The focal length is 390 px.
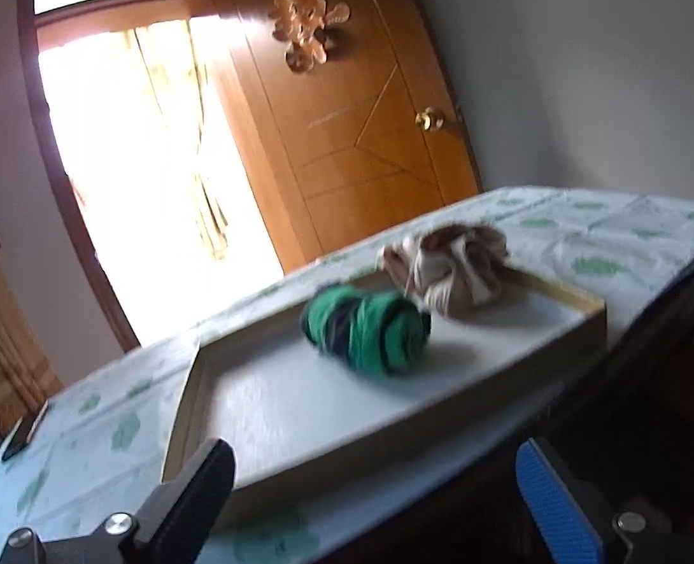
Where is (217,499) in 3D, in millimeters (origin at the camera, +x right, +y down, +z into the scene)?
(-37, 58, 91)

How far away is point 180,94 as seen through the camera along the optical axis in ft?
7.145

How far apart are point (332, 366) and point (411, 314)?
91 millimetres

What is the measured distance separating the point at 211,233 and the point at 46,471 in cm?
226.3

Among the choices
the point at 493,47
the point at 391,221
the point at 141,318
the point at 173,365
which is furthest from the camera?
the point at 141,318

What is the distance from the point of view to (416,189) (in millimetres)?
1069

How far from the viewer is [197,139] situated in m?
2.316

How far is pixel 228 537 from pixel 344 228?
45.72 inches

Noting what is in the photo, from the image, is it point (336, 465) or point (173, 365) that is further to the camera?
point (173, 365)

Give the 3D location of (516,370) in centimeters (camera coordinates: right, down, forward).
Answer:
(10.1, 5.1, 21.4)

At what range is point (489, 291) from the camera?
0.327 m

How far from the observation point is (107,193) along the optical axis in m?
1.984

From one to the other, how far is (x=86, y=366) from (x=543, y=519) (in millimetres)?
1190

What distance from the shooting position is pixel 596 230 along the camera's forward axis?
0.430 meters

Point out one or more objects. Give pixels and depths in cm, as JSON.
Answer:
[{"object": "wooden door", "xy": [360, 111], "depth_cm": 104.8}, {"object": "rolled green-and-black underwear", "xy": [365, 330], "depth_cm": 28.6}, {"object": "shallow tray", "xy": [384, 444], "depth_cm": 19.9}]

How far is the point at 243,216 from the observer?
2577mm

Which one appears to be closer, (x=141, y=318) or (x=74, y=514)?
(x=74, y=514)

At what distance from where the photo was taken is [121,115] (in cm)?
196.6
